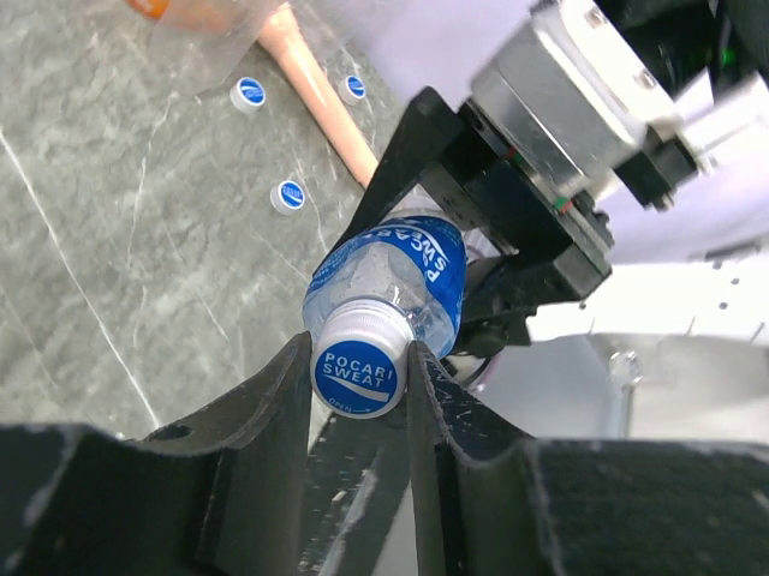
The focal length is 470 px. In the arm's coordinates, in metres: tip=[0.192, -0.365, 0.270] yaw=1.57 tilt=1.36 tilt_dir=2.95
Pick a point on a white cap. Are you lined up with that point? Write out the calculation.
White cap: at (362, 348)
Where the gripper would land, going straight down: (132, 421)
Error right in the image ~ -0.011 m (measured in the arm's xy plane; from this camera angle, the point appears right of the landing spot)
Error up in the image ~ -0.006 m (measured in the arm's xy plane; from this camera angle, the point appears above the landing spot)
Image right, in the arm's axes = (cos(yaw), sin(yaw)) = (cos(1.57), sin(1.57)) = (0.001, 1.000)
Image up, in the arm's axes = (-sin(yaw), cos(yaw)) = (-1.000, 0.001)
Move = error right * image right + error up * image up = -0.011 * (0.001, 1.000) + (-0.006) * (-1.000, 0.001) = (0.006, -0.011) m
Goal = tip + move = (0.192, -0.365) + (0.006, -0.011) = (0.198, -0.376) m
Distance to move = sqrt(0.006**2 + (-0.011)**2) = 0.013 m
Lined up (within 0.02 m)? 0.013 < 0.02, so yes
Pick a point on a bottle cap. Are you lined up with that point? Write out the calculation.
Bottle cap: at (286, 197)
Where the gripper would land, going straight down: (132, 421)
Error right in the image ~ 0.086 m
Error up in the image ~ 0.213 m
Image right, in the arm's axes = (cos(yaw), sin(yaw)) = (cos(1.57), sin(1.57)) = (0.001, 1.000)
Image up, in the arm's axes = (-sin(yaw), cos(yaw)) = (-1.000, 0.001)
Move = error right * image right + error up * image up = 0.086 * (0.001, 1.000) + 0.213 * (-1.000, 0.001) = (-0.213, 0.086) m
Goal = tip + move = (0.192, -0.365) + (-0.213, 0.086) = (-0.021, -0.279) m
Distance to move = sqrt((-0.213)**2 + 0.086**2) = 0.230 m
Lined up (within 0.02 m)? 0.230 >= 0.02, so no
